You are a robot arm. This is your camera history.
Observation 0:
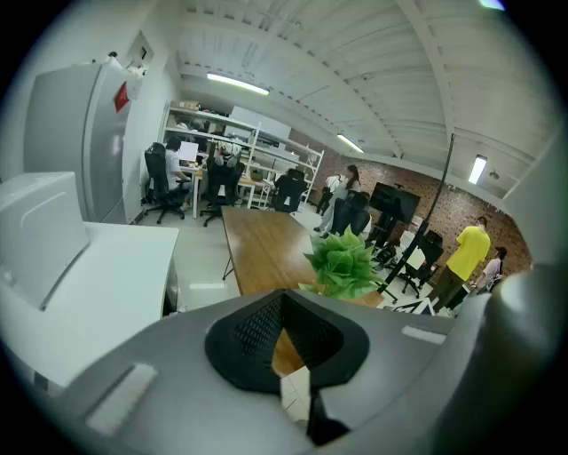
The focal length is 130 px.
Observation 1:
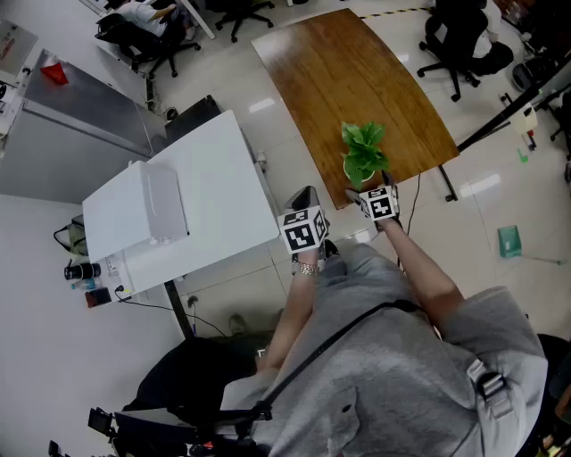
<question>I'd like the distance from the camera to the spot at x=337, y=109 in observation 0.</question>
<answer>2.43 metres</answer>
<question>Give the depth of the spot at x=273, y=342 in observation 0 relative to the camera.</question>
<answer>0.09 metres</answer>
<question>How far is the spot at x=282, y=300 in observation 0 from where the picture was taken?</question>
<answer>0.10 metres</answer>
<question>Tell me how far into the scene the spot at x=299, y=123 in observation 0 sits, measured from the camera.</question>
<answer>3.38 metres</answer>
